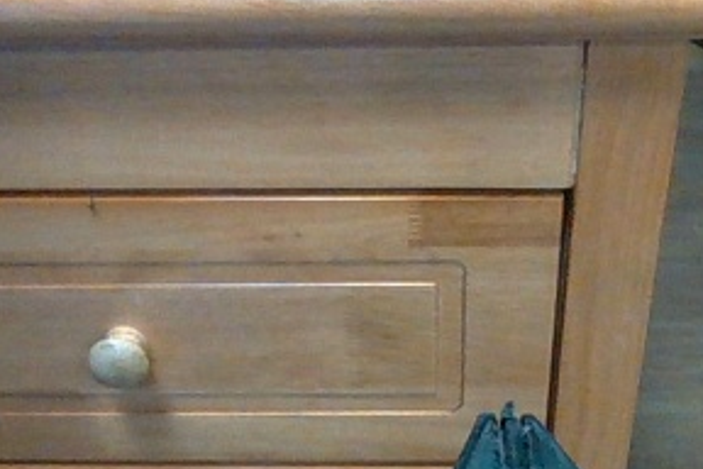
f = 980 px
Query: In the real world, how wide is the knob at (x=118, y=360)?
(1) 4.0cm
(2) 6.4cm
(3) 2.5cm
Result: 3
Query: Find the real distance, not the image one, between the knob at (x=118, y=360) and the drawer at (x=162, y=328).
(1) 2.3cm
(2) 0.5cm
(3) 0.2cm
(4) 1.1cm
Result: 1
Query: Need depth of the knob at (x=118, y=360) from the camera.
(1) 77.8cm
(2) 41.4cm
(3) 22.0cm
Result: 2
